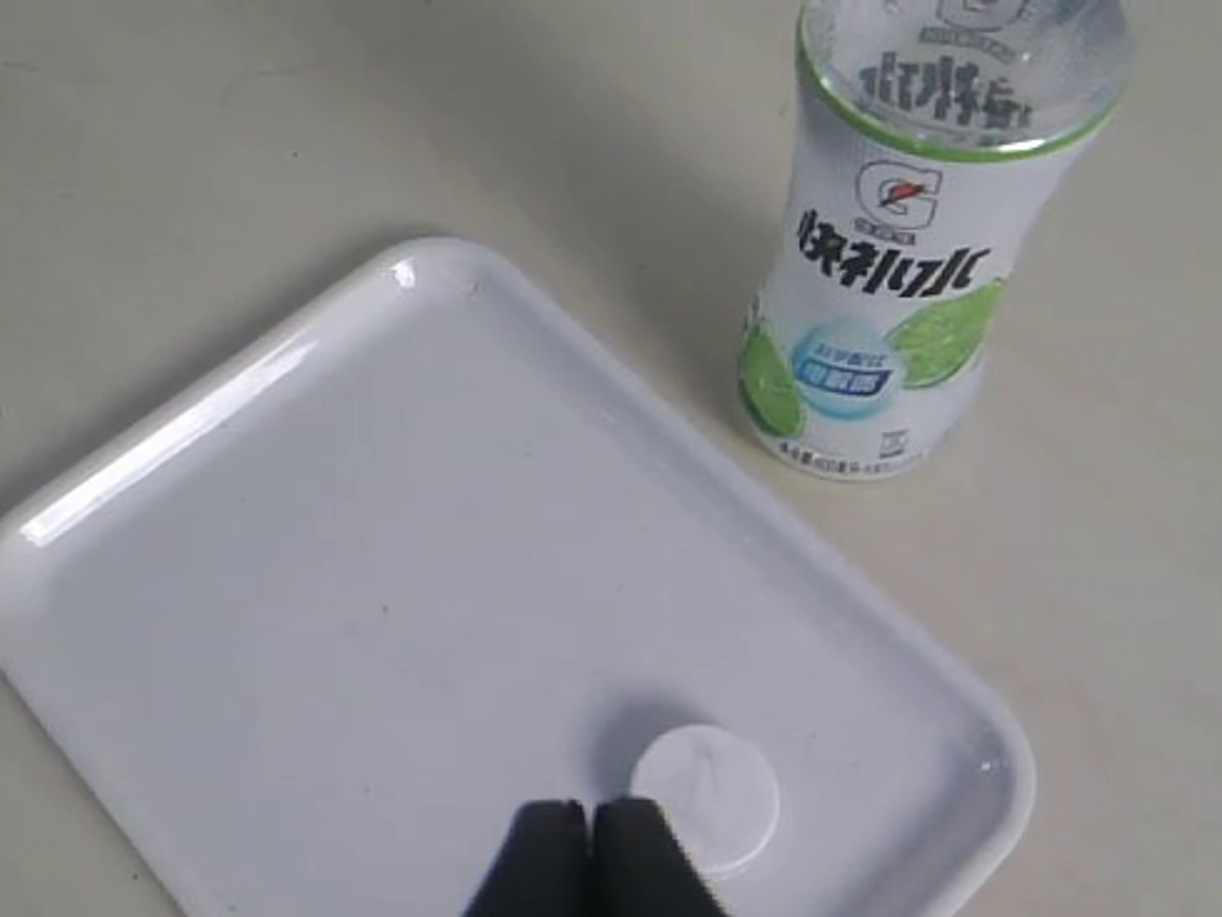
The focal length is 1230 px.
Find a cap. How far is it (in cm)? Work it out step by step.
Position in the image: (703, 795)
Opposite edges: (659, 734), (765, 847)
Size in pixels = sqrt((765 - 659)**2 + (847 - 734)**2) = 155 px
Physical size ~ 4.0 cm
Depth = focal length * physical size / size in pixels = 1230 * 4.0 / 155 = 31.7 cm
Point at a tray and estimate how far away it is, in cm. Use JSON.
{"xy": [281, 628], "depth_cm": 35.9}
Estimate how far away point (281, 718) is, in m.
0.347
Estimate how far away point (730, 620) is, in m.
0.357
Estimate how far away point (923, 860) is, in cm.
32.5
